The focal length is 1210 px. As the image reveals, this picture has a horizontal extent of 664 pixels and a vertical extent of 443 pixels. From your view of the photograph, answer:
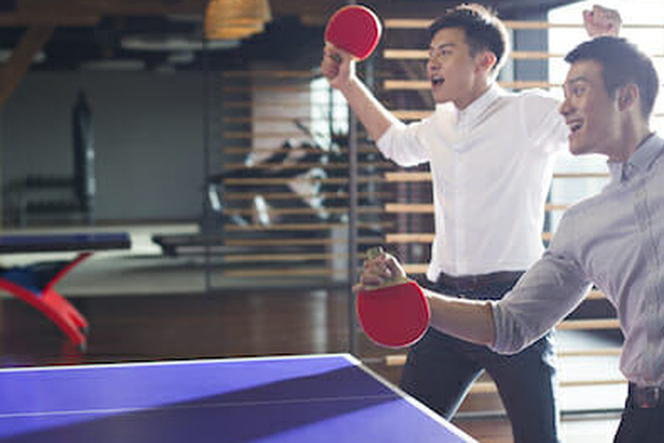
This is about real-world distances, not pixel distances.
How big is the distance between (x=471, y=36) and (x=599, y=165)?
561cm

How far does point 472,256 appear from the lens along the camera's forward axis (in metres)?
3.18

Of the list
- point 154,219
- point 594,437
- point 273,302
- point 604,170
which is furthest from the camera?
point 154,219

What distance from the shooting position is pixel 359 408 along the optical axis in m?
2.37

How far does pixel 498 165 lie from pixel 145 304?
721 cm

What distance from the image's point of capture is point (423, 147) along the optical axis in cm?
341

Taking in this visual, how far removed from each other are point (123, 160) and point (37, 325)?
1454 centimetres

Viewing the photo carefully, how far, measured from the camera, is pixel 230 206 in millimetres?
15043

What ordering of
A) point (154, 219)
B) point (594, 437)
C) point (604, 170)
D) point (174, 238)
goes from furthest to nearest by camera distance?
point (154, 219)
point (174, 238)
point (604, 170)
point (594, 437)

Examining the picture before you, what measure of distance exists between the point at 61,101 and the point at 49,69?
638mm

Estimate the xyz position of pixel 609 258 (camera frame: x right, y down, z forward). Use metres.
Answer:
(0.53, 0.07, 2.28)

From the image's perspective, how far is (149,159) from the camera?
23270 mm

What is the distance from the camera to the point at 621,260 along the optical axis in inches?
88.6

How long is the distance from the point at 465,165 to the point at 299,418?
3.89ft

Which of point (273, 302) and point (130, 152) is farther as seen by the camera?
point (130, 152)

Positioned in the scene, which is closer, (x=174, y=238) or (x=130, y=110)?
(x=174, y=238)

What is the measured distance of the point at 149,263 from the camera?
13.9 metres

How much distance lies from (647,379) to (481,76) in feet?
4.08

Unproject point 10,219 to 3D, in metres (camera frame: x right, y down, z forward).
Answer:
(-5.81, -0.03, 22.07)

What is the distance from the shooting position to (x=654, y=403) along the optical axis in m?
2.15

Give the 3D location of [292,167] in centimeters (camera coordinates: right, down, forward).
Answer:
(-36, -49, 1097)

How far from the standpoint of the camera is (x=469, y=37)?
315 cm

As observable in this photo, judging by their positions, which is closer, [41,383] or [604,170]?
[41,383]
